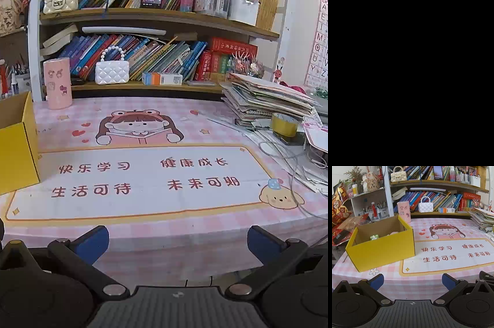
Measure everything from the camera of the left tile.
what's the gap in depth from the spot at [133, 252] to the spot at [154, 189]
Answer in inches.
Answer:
2.9 in.
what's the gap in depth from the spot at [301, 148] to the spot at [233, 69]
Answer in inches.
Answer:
10.5 in.
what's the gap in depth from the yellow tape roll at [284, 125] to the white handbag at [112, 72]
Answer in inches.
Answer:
6.6 in.
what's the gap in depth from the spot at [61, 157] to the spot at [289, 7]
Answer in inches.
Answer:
6.5 in.
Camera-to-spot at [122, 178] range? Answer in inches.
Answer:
14.7 in.
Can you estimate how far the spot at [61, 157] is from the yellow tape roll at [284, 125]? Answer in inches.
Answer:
23.1 in.
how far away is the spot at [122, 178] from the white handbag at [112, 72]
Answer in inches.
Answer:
20.1 in.
